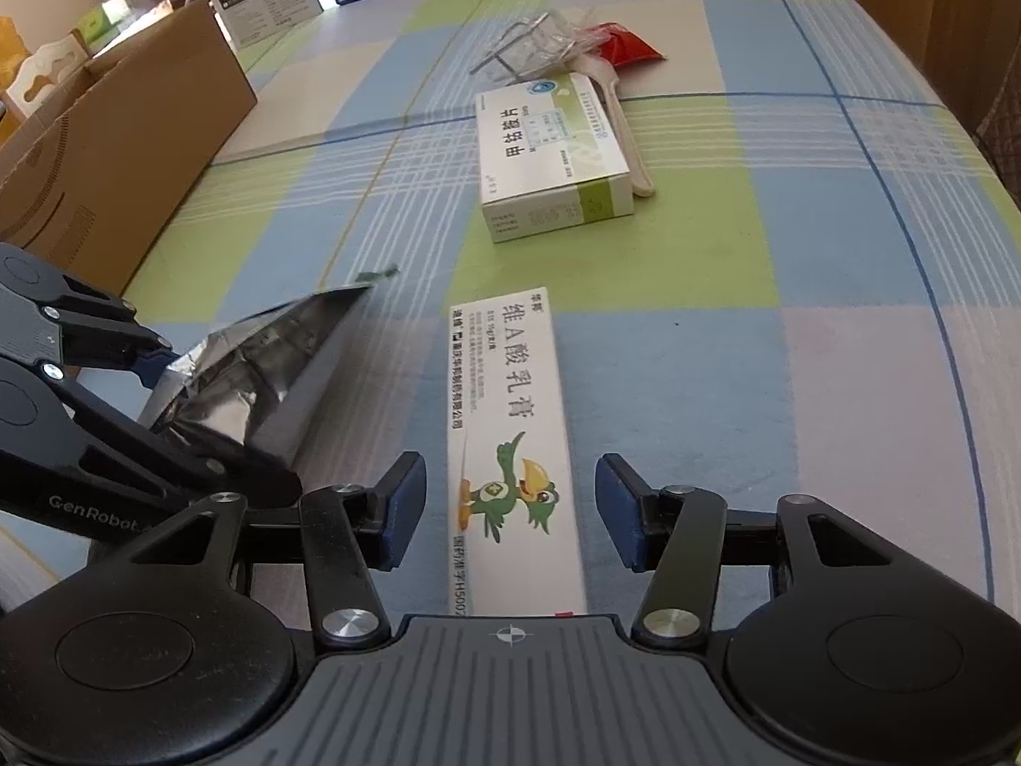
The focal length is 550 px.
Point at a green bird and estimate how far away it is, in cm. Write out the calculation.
Location: (493, 499)
Edge pixels: (459, 527), (547, 474)
Span in pixels = sqrt((547 - 459)^2 + (527 - 474)^2) = 103 px
Real span ≈ 2.5 cm
Depth = focal length * real span / span in pixels = 550 * 2.5 / 103 = 13.3 cm
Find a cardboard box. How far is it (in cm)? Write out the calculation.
Location: (554, 169)
Edge pixels: (480, 168), (616, 140)
Span in pixels = sqrt((616 - 480)^2 + (168 - 140)^2) = 139 px
Real span ≈ 6.9 cm
Depth = focal length * real span / span in pixels = 550 * 6.9 / 139 = 27.3 cm
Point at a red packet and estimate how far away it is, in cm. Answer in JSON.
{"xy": [623, 47], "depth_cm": 32.9}
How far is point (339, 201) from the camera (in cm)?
32.3
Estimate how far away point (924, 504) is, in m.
0.142
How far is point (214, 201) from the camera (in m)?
0.373
